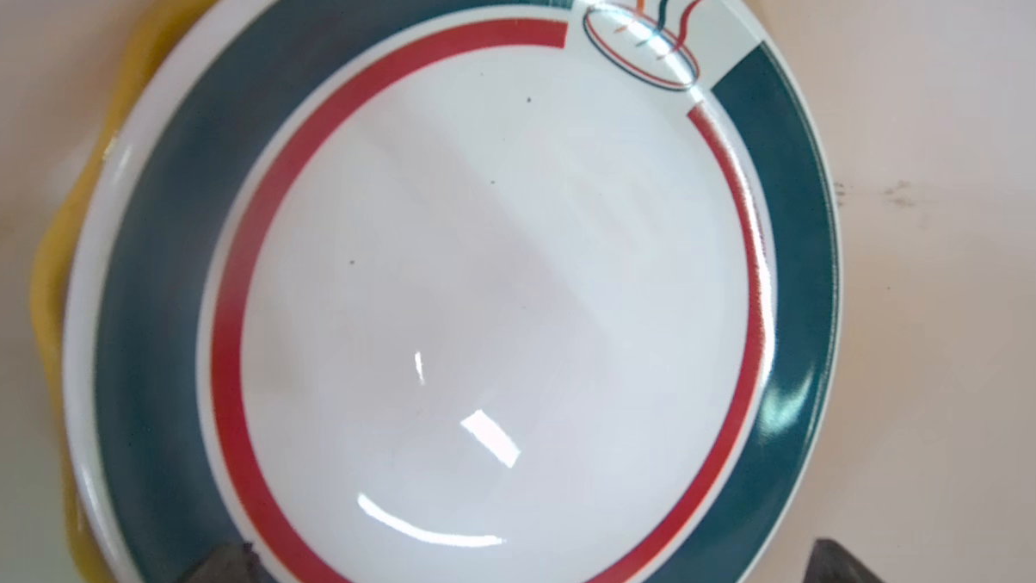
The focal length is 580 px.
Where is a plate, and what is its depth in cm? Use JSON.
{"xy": [450, 318], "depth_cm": 13.9}
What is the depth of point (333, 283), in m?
0.13
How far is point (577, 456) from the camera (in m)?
0.15
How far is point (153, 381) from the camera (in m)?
0.11
